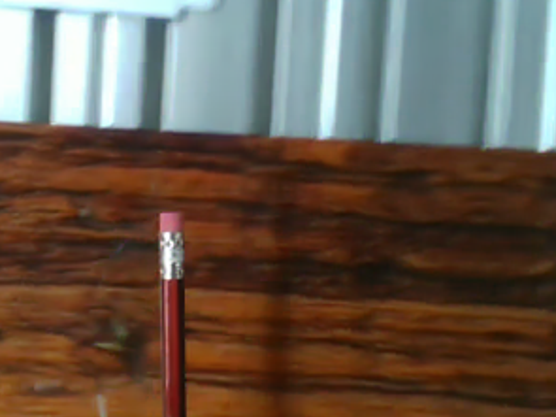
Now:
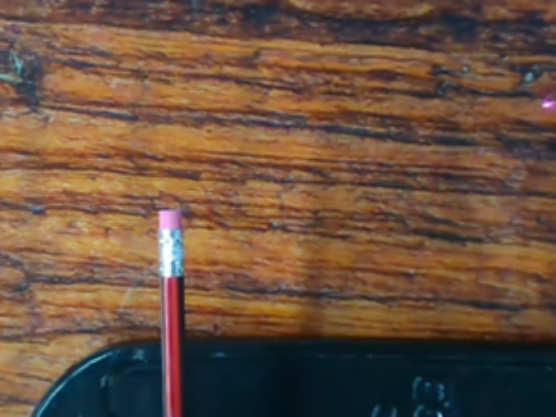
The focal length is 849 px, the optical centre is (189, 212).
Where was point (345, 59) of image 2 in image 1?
[462, 320]
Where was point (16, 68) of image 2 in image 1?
[119, 337]
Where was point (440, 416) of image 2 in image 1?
out of view
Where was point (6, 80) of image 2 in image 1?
[108, 348]
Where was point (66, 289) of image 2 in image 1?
out of view
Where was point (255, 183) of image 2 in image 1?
out of view
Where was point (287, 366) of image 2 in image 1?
out of view
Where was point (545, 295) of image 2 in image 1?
out of view
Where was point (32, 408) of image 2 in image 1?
out of view
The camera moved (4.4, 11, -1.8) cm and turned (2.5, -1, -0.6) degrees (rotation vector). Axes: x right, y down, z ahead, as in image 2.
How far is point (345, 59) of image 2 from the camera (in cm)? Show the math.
Same point in image 1: (462, 320)
Lens distortion: small
With the camera's turn undone = (462, 320) rotated by (-2.5, 1, 0.6) degrees = (479, 362)
Disparity in y = 362 - 59 = 303 px
Pixels from centre = 362 - 212 = 150 px
Depth = (focal length * move down - pixels from centre * move ahead) / disparity = (849 * 11 - 150 * (-1.8)) / 303 = (9339 - (-270)) / 303 = 9609 / 303 = 31.7 cm
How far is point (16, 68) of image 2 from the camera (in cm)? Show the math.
Same point in image 1: (119, 337)
Lens distortion: small
With the camera's turn undone = (119, 337) rotated by (-2.5, 1, 0.6) degrees = (132, 374)
Disparity in y = 374 - 68 = 306 px
Pixels from centre = 374 - 212 = 162 px
Depth = (focal length * move down - pixels from centre * move ahead) / disparity = (849 * 11 - 162 * (-1.8)) / 306 = (9339 - (-291.6)) / 306 = 9630.6 / 306 = 31.5 cm
